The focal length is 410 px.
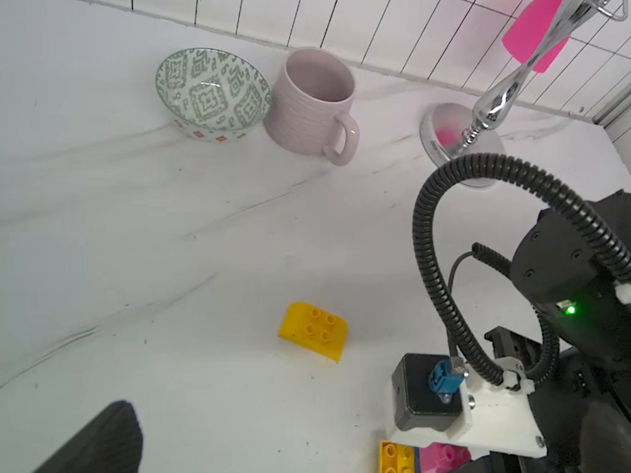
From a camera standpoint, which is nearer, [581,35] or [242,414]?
[242,414]

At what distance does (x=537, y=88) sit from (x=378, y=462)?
696 millimetres

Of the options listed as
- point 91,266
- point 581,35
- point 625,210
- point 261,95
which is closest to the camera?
point 625,210

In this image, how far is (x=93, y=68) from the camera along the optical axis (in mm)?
482

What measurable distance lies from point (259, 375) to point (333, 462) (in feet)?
0.30

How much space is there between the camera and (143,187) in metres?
0.43

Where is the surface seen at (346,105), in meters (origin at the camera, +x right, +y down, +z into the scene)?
(0.038, -0.142, 0.464)

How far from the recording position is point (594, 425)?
87 mm

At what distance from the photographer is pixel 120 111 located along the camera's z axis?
0.47 m

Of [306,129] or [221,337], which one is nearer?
[221,337]

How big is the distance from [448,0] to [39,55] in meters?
0.54

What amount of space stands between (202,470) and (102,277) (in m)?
0.17

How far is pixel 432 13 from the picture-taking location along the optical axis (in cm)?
59.9

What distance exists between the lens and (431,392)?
0.739 ft

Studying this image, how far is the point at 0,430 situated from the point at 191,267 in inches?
6.38

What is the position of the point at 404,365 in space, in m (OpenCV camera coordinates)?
(0.050, 0.065, 0.233)

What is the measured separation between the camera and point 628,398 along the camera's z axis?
20.8cm

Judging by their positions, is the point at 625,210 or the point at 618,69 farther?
the point at 618,69

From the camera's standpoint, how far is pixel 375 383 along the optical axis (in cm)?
41.8

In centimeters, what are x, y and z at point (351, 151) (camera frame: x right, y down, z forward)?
(4.5, -9.5, 48.1)

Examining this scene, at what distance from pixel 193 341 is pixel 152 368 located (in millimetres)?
36

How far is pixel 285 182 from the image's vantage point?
1.614 feet

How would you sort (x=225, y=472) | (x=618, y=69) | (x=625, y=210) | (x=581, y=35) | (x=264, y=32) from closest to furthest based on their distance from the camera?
(x=625, y=210), (x=225, y=472), (x=264, y=32), (x=581, y=35), (x=618, y=69)
